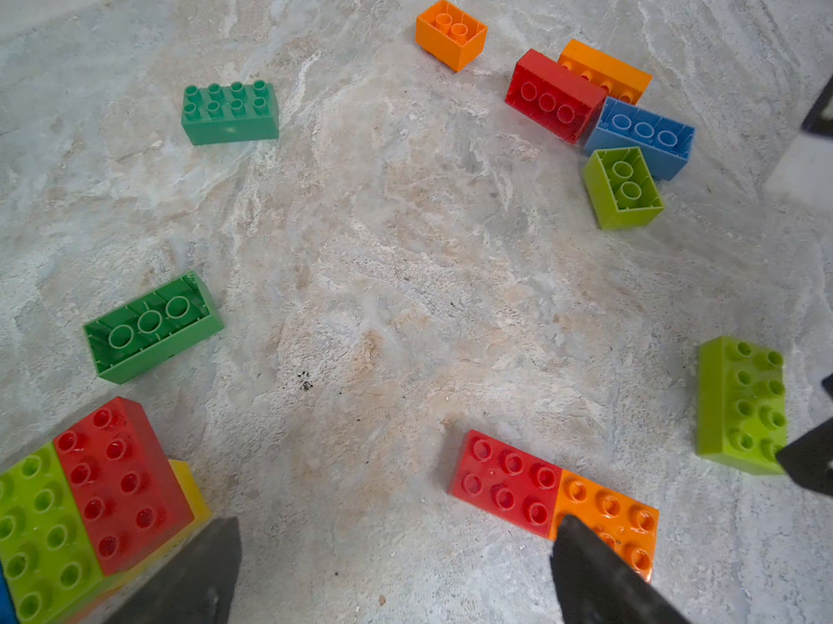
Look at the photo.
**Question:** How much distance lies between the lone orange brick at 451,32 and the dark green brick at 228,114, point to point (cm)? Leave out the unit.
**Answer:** 17.7

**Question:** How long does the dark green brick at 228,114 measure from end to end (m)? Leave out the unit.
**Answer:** 0.065

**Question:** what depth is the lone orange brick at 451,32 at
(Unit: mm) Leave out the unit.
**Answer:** 296

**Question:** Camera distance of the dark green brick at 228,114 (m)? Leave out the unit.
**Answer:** 0.269

